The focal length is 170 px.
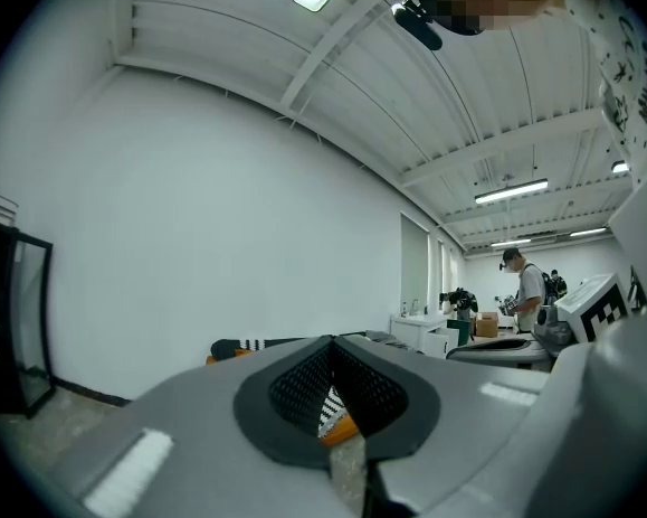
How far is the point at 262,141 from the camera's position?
1.31m

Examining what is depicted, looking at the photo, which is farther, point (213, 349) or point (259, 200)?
point (259, 200)

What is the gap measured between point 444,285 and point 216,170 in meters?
4.67

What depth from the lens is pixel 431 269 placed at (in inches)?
128.09

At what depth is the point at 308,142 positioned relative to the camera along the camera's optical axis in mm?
1606

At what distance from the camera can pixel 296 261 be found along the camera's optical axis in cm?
139.9

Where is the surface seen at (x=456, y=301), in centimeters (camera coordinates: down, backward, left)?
(97.4, -310.9, -296.7)

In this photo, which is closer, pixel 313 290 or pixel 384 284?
pixel 313 290

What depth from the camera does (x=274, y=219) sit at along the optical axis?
132.6cm

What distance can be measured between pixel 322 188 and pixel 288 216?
0.51m

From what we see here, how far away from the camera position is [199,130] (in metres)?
0.99

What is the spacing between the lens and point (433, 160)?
1807 mm

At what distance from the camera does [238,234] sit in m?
1.16

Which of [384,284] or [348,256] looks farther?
[384,284]

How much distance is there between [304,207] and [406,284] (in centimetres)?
198.4

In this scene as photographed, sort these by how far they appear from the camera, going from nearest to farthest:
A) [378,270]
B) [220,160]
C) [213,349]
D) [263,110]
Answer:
1. [213,349]
2. [220,160]
3. [263,110]
4. [378,270]

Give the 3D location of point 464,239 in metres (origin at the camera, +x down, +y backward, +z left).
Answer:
(-0.563, -4.119, -4.218)

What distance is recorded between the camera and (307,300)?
1414 mm

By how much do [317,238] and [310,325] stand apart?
30.26 inches

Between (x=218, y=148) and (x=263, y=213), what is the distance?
663 mm

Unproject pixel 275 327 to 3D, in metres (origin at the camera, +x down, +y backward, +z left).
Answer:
(0.523, -1.231, 0.371)

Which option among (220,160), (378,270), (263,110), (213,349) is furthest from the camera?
(378,270)

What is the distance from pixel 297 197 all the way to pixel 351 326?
1.36 metres
